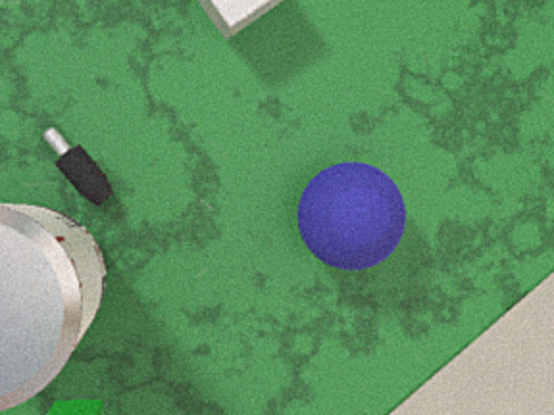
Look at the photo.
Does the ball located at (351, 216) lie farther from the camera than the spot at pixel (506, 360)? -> No.
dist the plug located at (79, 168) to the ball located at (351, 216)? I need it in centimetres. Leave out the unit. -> 9.9
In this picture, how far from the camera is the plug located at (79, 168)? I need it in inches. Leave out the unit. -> 15.4
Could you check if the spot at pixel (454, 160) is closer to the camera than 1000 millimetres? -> Yes.
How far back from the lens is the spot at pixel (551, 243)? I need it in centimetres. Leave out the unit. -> 42.3
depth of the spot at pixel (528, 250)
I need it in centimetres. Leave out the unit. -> 42.2
